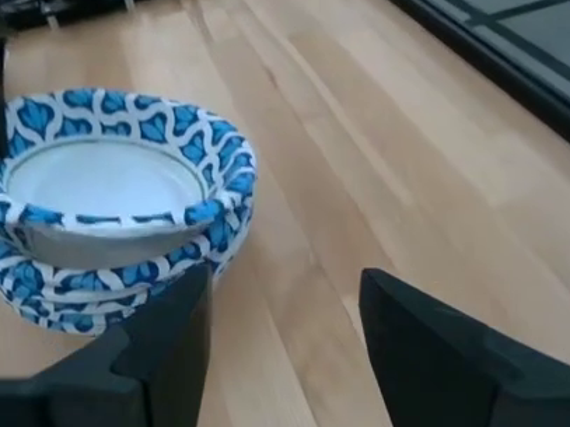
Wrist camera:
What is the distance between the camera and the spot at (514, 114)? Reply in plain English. Estimated at 43.8 cm.
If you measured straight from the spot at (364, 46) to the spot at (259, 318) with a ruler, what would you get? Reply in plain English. Estimated: 35.5 cm.
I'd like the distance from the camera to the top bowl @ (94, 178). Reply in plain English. Somewhere near 30.5 cm.
